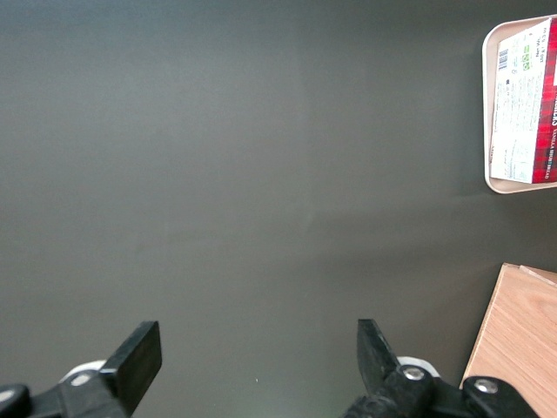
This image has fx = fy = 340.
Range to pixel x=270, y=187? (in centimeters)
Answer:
56.0 cm.
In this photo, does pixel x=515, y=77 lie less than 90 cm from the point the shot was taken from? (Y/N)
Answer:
Y.
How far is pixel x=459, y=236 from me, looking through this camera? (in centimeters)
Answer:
57.1 cm.
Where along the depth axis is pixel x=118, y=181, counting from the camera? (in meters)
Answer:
0.561 m.
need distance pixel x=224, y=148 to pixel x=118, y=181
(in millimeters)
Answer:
188 mm.
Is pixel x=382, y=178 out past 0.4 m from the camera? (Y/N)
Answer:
Y.
